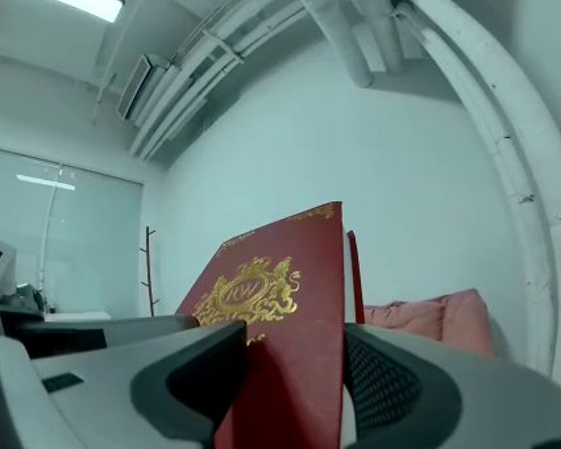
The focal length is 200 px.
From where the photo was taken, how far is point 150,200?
7.777 feet

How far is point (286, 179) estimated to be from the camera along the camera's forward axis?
1.19 metres

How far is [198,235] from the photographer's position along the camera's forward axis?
1.74 metres

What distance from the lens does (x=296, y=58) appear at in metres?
1.33

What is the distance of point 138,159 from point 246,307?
10.042ft

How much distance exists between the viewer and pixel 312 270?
117mm

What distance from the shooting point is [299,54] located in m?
1.32

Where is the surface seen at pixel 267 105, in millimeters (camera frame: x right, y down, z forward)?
(-107, -926, 1421)

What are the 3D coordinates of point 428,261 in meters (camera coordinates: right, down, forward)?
(0.596, 0.149, 0.670)

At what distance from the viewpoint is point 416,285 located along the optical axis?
68.4 centimetres

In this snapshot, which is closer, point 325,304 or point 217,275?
point 325,304

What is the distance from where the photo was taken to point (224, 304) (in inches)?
5.12

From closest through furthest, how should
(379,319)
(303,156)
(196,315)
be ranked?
(196,315)
(379,319)
(303,156)

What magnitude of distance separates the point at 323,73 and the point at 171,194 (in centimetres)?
209.4

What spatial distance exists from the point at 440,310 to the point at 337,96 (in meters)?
1.21

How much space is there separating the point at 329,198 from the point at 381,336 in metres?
0.96

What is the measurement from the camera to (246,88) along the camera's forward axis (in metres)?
1.66

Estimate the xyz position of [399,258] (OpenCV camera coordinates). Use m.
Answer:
(0.502, 0.145, 0.746)

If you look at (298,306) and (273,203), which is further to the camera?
(273,203)

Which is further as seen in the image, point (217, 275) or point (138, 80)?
point (138, 80)

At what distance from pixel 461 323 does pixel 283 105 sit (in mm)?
1550

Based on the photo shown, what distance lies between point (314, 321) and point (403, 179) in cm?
89.8

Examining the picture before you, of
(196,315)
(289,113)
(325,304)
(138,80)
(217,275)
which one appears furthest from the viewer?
(138,80)
